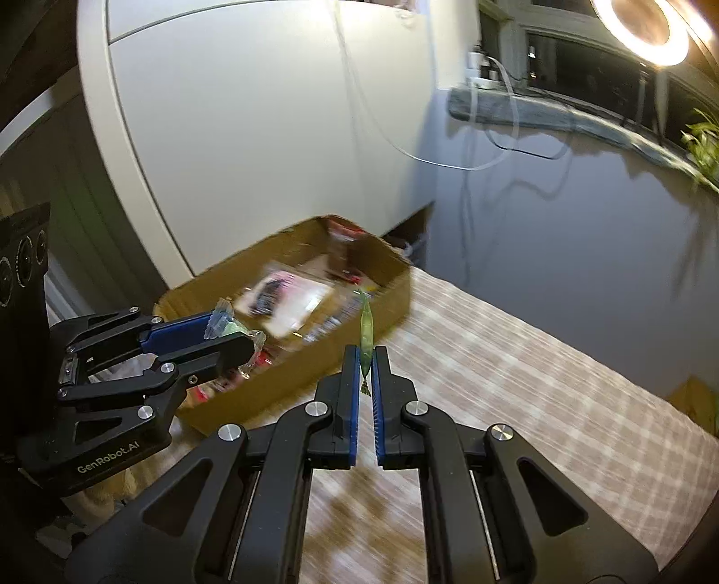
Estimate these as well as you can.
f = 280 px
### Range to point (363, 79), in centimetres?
40.3

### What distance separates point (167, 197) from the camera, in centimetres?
28.0

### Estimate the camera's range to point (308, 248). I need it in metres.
0.374

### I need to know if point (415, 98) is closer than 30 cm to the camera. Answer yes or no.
No

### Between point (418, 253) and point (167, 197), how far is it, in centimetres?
71.6

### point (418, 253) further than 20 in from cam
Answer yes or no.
Yes

